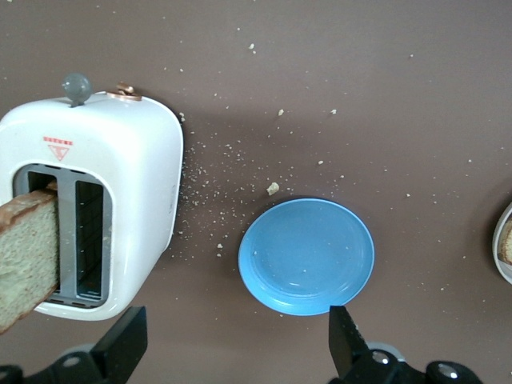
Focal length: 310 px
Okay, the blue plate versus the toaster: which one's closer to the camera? the toaster
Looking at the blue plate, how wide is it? 197 millimetres
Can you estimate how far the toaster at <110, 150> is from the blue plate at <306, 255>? 317 millimetres
